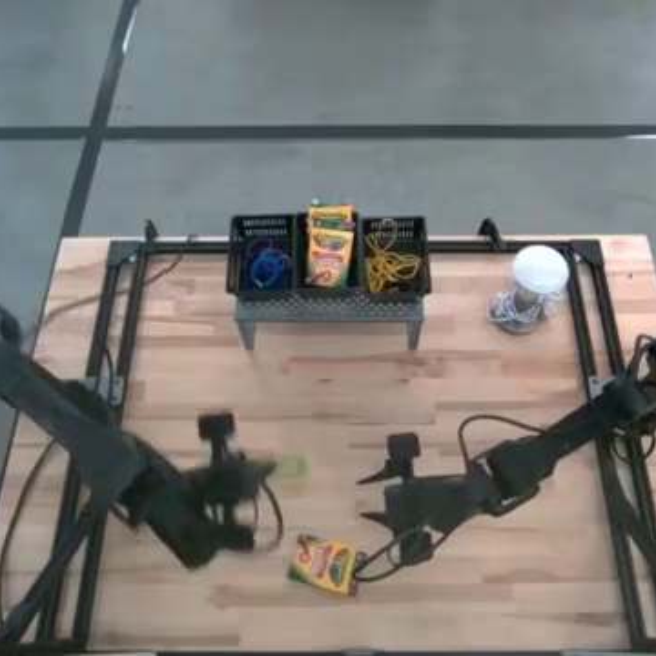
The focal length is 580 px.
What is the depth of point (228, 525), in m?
0.752
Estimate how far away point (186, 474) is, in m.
0.723
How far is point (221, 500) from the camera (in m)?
0.716
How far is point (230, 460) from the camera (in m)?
0.707
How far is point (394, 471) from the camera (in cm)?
85.2
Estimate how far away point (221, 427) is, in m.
0.760
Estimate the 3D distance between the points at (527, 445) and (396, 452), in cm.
18.9
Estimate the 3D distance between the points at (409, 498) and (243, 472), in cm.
23.4
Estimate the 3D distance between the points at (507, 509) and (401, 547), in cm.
16.7
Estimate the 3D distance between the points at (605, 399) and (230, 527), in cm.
48.9
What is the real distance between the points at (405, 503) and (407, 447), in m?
0.093
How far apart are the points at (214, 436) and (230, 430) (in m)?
0.023
